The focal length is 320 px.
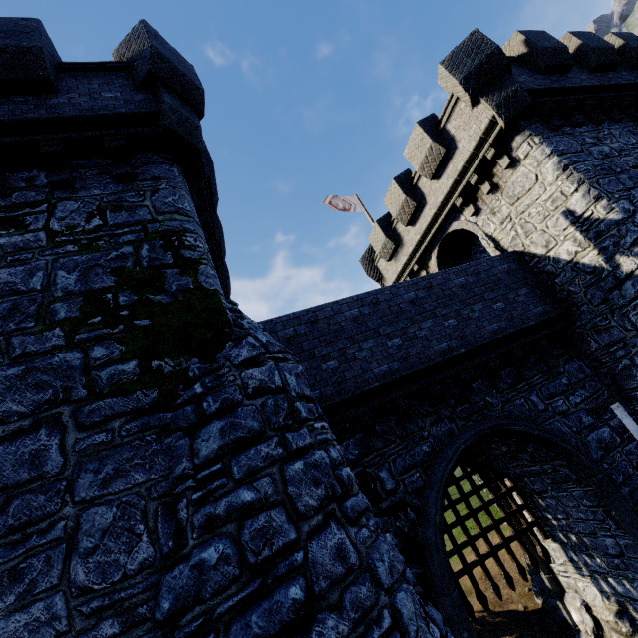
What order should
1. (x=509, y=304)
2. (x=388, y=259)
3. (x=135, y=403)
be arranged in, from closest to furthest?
1. (x=135, y=403)
2. (x=509, y=304)
3. (x=388, y=259)

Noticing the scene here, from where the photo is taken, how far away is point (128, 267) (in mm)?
5062

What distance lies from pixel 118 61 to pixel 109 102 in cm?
168

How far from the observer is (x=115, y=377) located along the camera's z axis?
4215 millimetres

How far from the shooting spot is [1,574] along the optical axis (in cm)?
314

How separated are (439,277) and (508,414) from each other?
166 inches

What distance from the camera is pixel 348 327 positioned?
27.6 ft

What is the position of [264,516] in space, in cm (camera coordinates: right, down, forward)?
(-59, 215, 347)

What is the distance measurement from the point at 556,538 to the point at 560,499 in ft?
5.09

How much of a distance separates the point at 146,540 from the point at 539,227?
40.1 ft

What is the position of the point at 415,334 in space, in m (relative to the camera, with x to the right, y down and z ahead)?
(2.60, 0.42, 8.61)

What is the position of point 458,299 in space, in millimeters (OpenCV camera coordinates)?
(4121, -576, 9453)

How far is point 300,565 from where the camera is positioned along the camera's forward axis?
3246mm

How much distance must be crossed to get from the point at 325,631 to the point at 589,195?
11.2 meters

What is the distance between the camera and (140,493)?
3635 mm

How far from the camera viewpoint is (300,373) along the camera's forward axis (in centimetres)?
507

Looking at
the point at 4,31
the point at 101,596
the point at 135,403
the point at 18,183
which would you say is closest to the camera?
the point at 101,596

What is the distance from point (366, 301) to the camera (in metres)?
8.90

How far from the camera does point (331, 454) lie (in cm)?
431

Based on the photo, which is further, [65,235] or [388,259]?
[388,259]

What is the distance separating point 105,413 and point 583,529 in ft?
39.0

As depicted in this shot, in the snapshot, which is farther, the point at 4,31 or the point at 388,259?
the point at 388,259

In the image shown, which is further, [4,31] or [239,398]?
[4,31]
